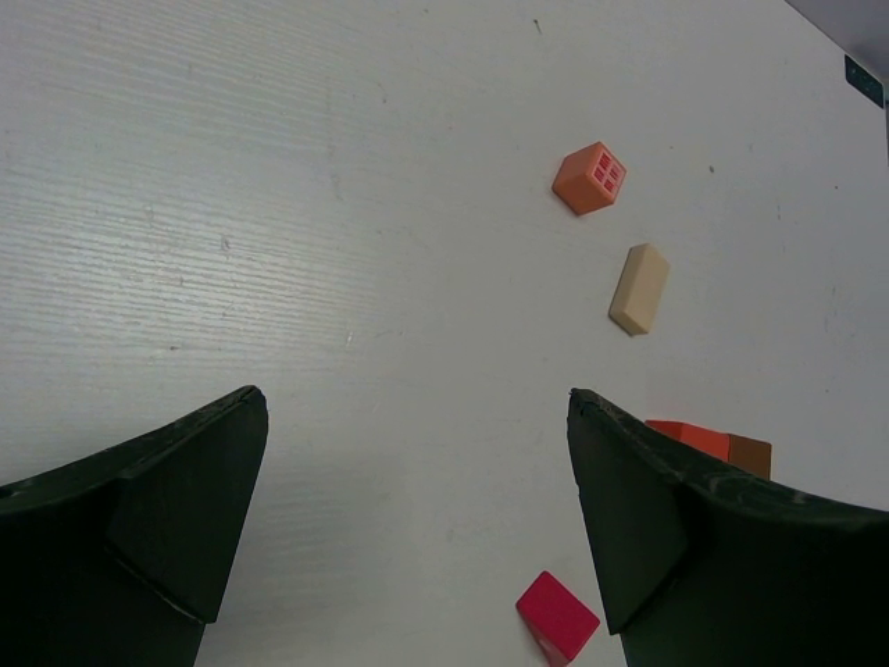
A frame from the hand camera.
### Width of the cube please. In mm, please. Digits only.
41

### Say the depth of the cube. In mm, please. Digits only.
337

